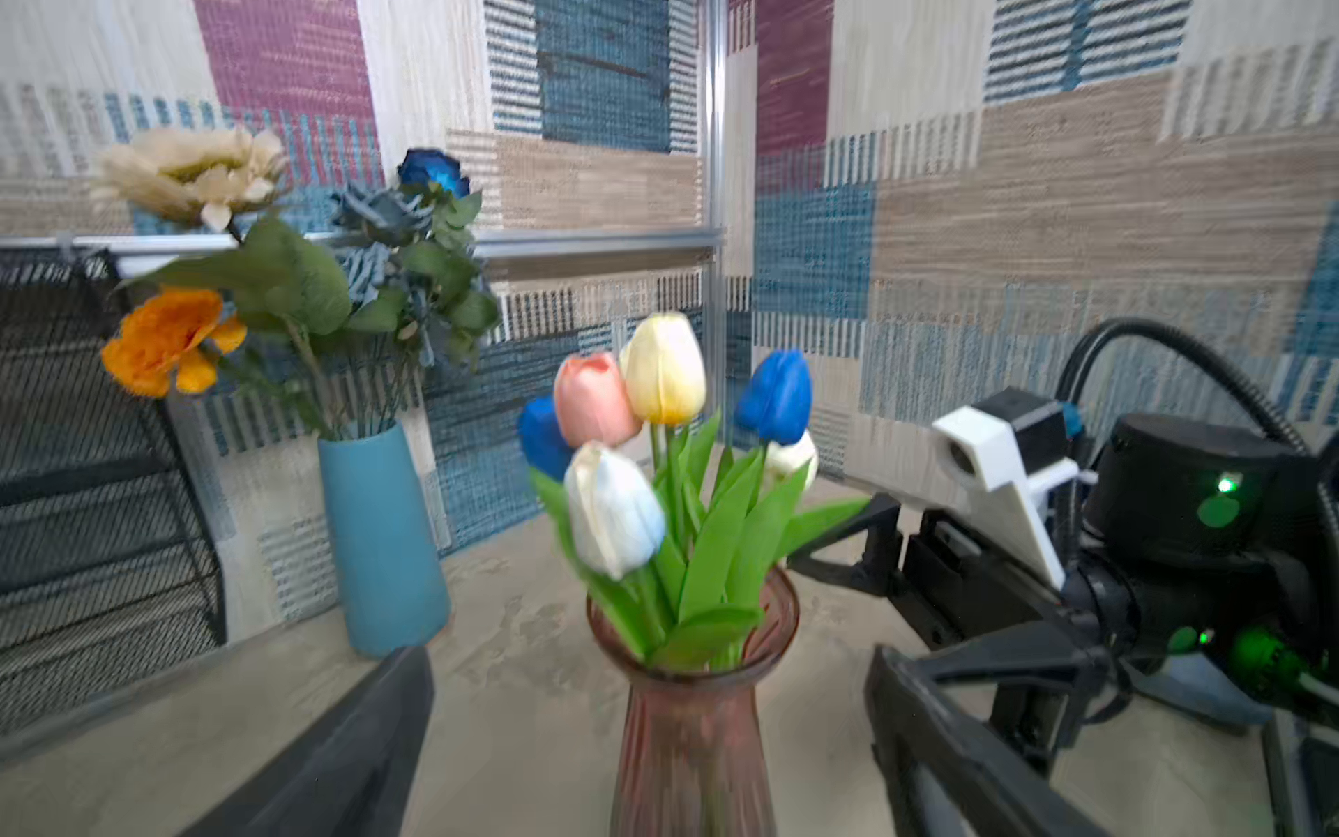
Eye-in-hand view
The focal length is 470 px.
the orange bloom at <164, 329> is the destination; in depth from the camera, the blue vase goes closer
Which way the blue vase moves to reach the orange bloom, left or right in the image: left.
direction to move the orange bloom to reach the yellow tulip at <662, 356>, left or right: right
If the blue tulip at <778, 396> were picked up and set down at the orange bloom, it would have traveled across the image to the left.
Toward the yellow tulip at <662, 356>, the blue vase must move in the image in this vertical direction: up.
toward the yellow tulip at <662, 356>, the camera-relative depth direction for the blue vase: closer
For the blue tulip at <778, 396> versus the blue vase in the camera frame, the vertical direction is up.
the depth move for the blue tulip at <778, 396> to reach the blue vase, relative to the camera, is farther
